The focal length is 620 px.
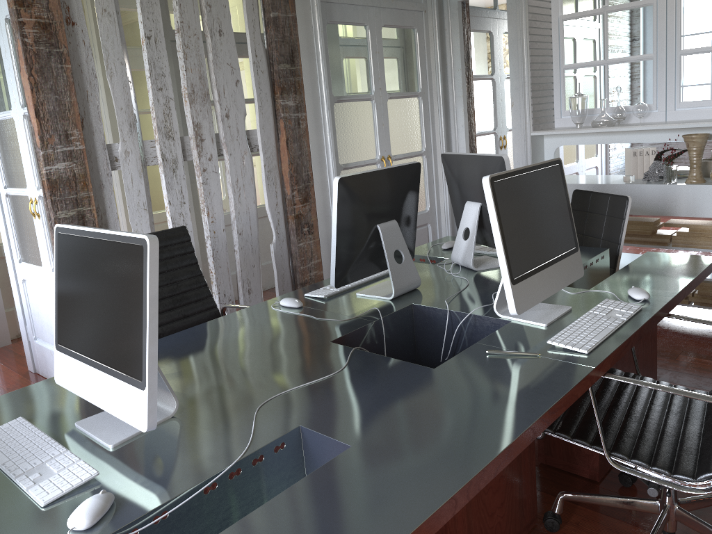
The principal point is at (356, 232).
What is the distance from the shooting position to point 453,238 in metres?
3.26

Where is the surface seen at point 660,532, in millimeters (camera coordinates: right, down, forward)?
(896, 884, 1813)

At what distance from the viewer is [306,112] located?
349 cm

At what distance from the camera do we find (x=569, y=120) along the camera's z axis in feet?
14.0

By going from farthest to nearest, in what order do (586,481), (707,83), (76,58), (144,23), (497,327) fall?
(707,83) > (144,23) > (76,58) > (586,481) > (497,327)

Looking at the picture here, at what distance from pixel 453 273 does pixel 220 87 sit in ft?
4.97

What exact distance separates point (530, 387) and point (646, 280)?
1.01m

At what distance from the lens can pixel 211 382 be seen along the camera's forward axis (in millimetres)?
1707

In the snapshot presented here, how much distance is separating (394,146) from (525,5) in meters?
1.23

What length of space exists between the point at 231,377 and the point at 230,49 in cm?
196

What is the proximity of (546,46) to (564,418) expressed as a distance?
305cm

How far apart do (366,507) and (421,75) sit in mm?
3622

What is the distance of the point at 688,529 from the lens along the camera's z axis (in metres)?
2.01

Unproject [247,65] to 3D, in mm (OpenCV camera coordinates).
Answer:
(-1106, -1696, 6258)

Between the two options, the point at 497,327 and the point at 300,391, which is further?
the point at 497,327

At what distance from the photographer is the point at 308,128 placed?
3506 mm

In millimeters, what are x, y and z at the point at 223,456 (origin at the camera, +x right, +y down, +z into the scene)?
(-283, 479, 1316)

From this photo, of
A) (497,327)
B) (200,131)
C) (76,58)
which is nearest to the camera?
(497,327)

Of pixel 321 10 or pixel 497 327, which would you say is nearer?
pixel 497 327

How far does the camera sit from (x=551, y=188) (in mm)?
2023

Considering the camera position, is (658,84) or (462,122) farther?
(462,122)

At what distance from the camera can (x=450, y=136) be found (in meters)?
4.55

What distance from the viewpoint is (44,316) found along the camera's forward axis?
3.64 m
